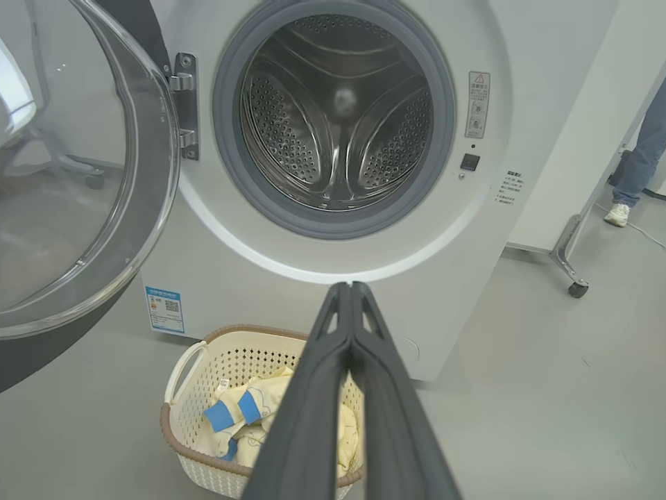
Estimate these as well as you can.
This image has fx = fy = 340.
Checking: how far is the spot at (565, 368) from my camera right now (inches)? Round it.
34
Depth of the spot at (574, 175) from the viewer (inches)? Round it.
45
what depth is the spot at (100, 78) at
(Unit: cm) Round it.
33
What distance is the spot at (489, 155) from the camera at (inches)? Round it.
19
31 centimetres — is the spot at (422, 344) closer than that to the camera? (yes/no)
No.
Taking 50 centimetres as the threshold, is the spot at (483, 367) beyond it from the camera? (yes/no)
Yes.
